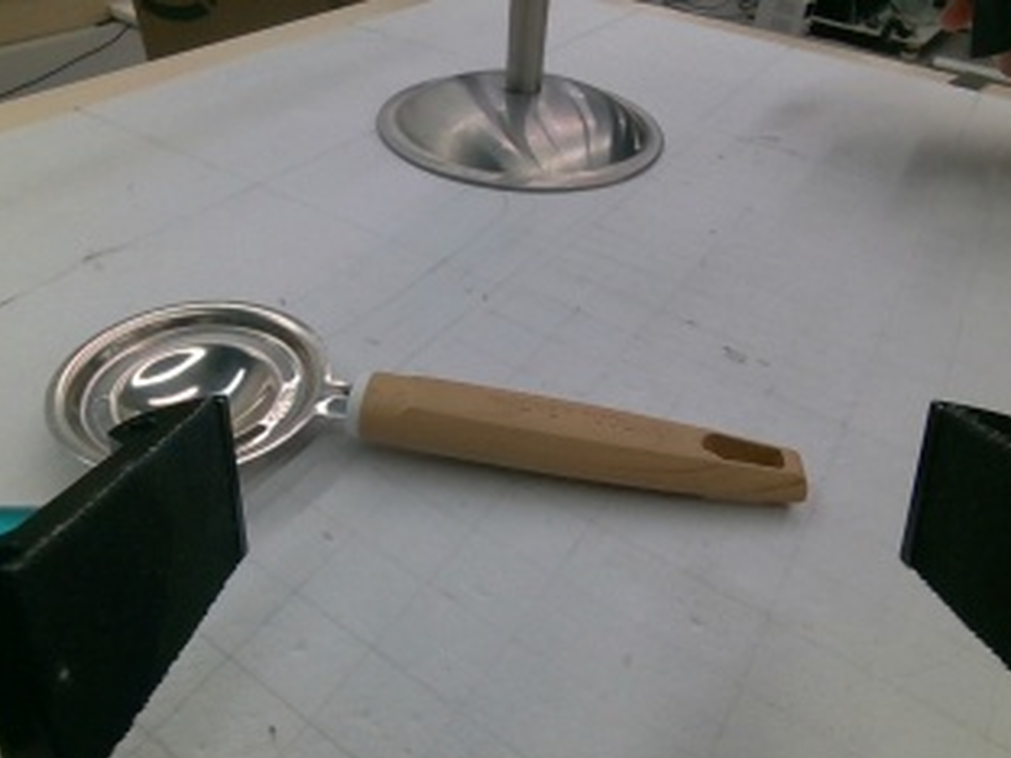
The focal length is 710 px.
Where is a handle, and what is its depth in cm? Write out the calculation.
Pixel: (484, 425)
Edges: (350, 402), (804, 480)
Span in the image = √((804 - 350)² + (480 - 402)²) = 461 px
True span ≈ 12.1 cm
Depth = focal length · true span / span in the image = 710 · 12.1 / 461 = 18.6 cm
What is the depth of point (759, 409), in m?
0.219
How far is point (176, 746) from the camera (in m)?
0.135
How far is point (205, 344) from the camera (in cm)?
20.8
